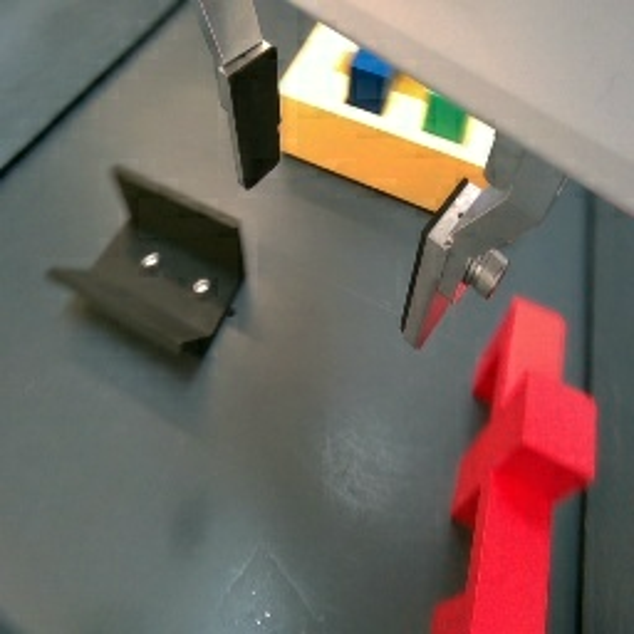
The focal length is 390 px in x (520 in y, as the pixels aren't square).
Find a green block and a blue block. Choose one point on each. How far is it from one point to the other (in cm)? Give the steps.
Green block: at (447, 120), depth ~ 32.1 cm
Blue block: at (370, 78), depth ~ 33.0 cm
Difference across the image ~ 7.0 cm
Depth difference = 33.0 - 32.1 = 0.9 cm
Distance = sqrt(difference across the image**2 + depth difference**2) = sqrt(7.0**2 + 0.9**2) = 7.1 cm
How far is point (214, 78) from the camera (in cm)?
45.8
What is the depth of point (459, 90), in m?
0.068
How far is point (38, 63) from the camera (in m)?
0.407
